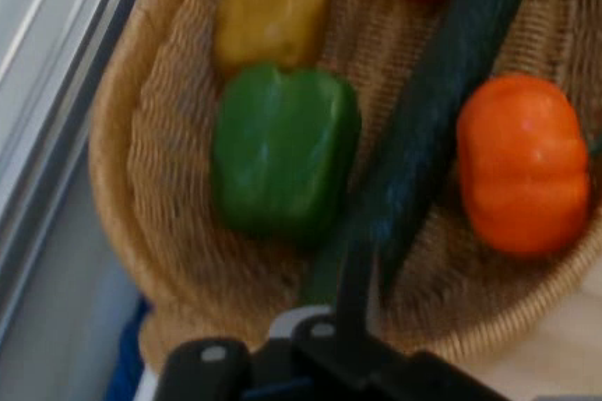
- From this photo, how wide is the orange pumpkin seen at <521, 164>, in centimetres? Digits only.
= 6.1
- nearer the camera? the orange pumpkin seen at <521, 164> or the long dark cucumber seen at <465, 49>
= orange pumpkin
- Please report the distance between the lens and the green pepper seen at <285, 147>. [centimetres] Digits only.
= 40.1
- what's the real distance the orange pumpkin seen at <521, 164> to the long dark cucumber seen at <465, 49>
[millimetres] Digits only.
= 86
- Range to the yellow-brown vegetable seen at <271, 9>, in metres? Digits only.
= 0.449
